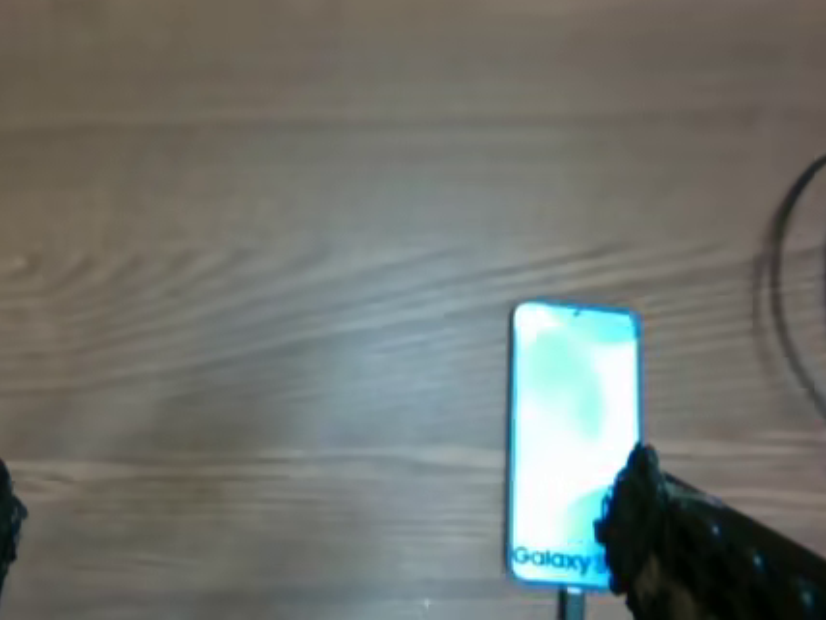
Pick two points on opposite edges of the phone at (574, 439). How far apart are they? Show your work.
Physical size ≈ 15.7 cm
Edges: (571, 585), (577, 305)
Apparent size = √((577 - 571)² + (585 - 305)²) = 280 px
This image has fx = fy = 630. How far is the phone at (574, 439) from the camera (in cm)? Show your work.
Depth = focal length × physical size / apparent size = 630 × 15.7 / 280 = 35.3 cm
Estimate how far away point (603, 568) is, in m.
0.343
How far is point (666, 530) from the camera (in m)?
0.083
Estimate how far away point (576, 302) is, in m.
0.390
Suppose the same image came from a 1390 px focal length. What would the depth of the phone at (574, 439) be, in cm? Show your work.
Depth = focal length × physical size / apparent size = 1390 × 15.7 / 280 = 77.9 cm
